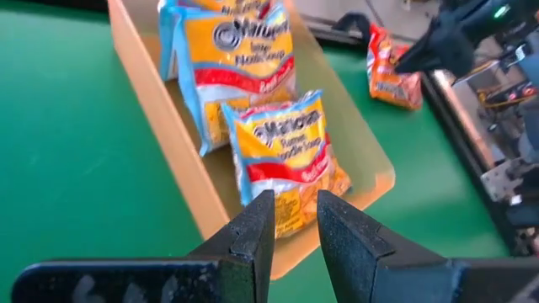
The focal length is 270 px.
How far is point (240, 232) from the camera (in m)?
0.069
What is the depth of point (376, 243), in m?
0.065
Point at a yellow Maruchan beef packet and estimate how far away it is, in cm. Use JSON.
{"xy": [285, 161], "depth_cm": 22.3}
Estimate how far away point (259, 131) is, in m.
0.214
